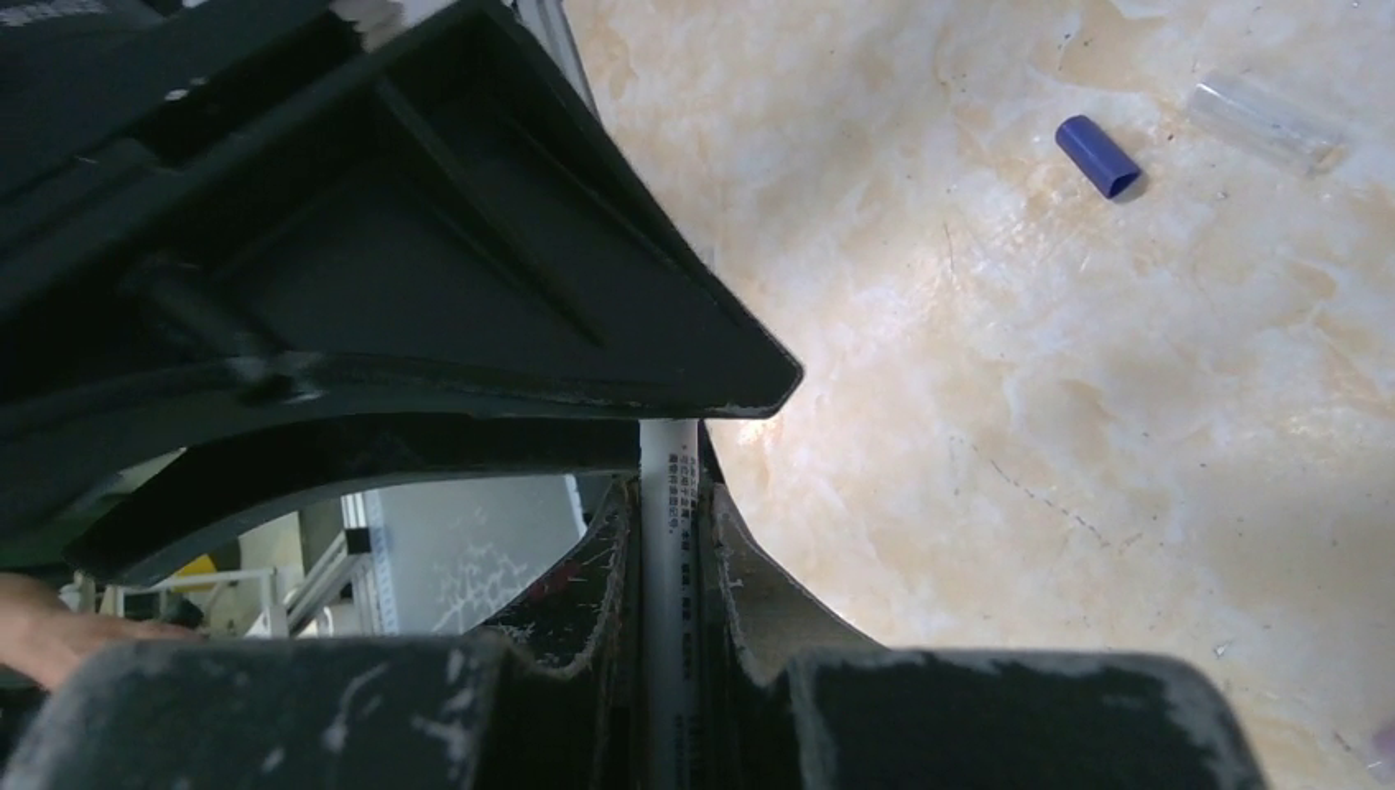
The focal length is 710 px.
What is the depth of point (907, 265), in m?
0.303
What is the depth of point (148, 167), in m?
0.084
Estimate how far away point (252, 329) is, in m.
0.088
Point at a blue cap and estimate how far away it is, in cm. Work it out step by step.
Pixel: (1101, 160)
Opposite edges: (1063, 123), (1127, 187)
Size in the image = √((1127 - 1063)² + (187 - 123)²) = 91 px
Actual size ≈ 3.2 cm
Depth = focal length · actual size / size in the image = 710 · 3.2 / 91 = 25.0 cm
